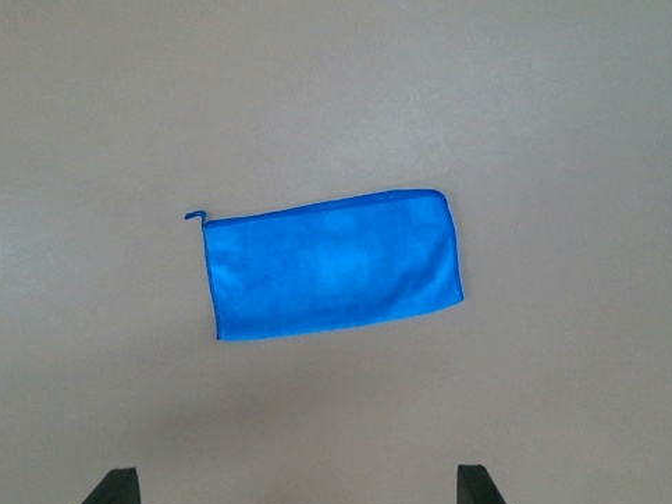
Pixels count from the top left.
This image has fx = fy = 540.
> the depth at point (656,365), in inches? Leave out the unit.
24.6
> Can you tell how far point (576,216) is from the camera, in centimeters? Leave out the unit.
61.9
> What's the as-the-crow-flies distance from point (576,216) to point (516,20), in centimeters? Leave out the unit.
23.2
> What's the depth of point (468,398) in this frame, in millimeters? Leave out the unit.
632
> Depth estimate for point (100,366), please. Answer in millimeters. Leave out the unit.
637
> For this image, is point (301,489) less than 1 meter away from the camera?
Yep
